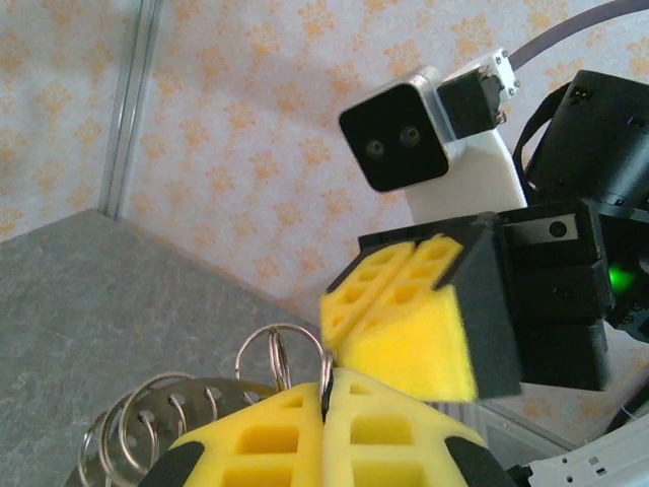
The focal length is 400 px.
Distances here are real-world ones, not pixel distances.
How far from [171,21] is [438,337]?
28.12 inches

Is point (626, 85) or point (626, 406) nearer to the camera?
point (626, 85)

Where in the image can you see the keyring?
(203,394)

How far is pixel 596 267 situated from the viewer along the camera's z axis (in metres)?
0.14

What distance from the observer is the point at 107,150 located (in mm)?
732

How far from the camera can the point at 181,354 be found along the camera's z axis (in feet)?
1.86

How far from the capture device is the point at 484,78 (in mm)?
151

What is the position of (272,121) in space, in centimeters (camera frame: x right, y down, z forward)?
(-7.9, -20.6, 66.6)

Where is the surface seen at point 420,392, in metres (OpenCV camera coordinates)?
(0.028, 0.041, 0.111)

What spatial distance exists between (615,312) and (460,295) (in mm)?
158

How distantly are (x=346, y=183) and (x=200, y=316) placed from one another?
1.066ft

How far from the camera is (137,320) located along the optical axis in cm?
58.6

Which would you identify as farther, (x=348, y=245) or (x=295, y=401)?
(x=348, y=245)

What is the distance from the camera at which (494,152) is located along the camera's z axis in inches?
6.28

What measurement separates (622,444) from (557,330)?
35.5 cm

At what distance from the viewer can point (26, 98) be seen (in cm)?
54.0

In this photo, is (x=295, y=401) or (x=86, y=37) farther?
(x=86, y=37)

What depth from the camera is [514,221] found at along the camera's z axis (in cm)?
15.7
